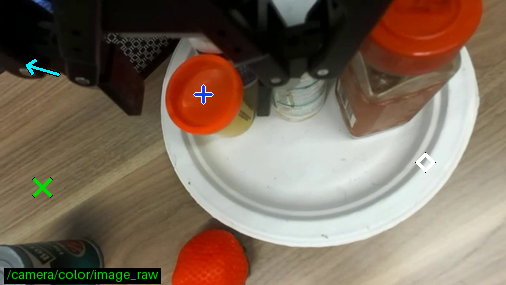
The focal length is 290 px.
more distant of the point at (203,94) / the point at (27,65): the point at (203,94)
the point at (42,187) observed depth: 0.25 m
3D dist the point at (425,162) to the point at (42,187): 0.30 m
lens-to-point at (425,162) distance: 0.18 m
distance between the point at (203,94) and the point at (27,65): 0.08 m
